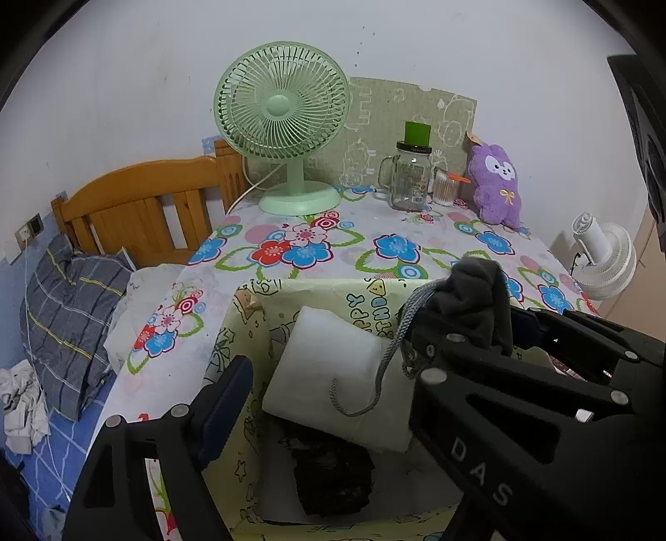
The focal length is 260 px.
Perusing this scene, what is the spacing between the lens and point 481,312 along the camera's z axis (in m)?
0.097

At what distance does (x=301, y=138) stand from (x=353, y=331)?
0.335 meters

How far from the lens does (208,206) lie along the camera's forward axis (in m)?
0.636

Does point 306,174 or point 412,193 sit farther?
point 306,174

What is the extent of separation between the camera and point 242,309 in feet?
0.492

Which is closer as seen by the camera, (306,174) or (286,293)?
(286,293)

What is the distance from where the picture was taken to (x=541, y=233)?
0.649m

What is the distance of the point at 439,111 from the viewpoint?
1.539 ft

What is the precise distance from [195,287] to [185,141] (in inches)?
19.09

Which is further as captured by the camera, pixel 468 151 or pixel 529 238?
pixel 468 151

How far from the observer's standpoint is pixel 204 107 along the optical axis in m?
0.454

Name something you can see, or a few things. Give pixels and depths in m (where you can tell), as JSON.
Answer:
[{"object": "grey plaid pillow", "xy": [71, 316]}, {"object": "cloth", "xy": [470, 300], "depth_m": 0.098}, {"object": "box", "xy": [333, 287], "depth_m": 0.162}, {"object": "braided grey cord", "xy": [387, 358]}, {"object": "white foam block", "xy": [333, 375], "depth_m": 0.146}, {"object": "white fan", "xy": [604, 254]}]

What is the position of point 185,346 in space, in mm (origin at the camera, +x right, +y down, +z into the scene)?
(-159, 59, 236)

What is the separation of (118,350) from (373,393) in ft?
1.464

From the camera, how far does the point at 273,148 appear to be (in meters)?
0.359

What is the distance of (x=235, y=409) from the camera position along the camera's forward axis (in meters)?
0.081

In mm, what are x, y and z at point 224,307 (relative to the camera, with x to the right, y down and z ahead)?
(-130, 20, 282)

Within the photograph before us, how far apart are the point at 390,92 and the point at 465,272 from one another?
57.3 cm
